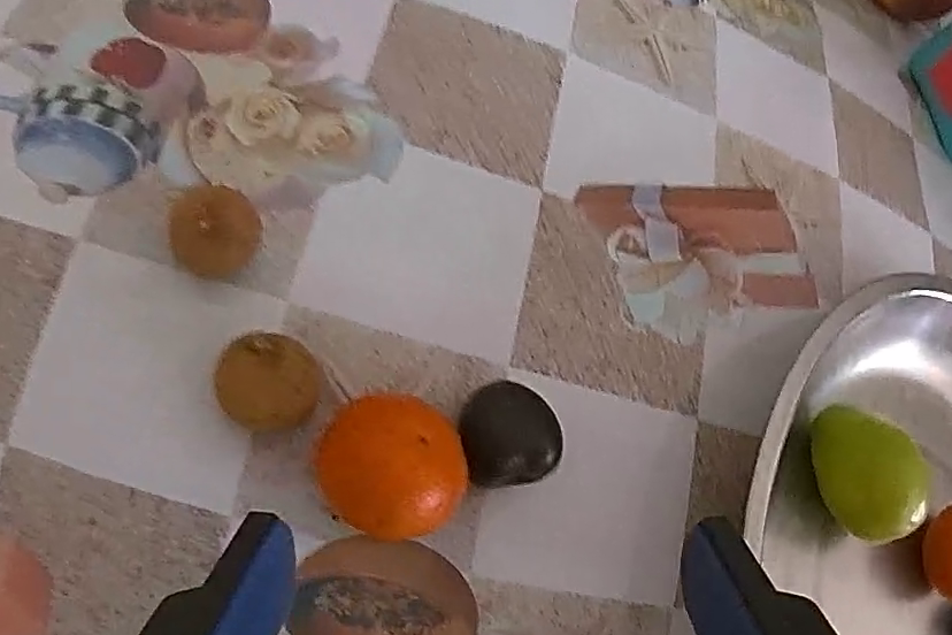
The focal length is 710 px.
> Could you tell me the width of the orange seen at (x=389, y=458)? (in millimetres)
36
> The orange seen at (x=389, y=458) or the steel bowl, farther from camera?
steel bowl
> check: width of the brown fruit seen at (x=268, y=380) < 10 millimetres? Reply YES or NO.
NO
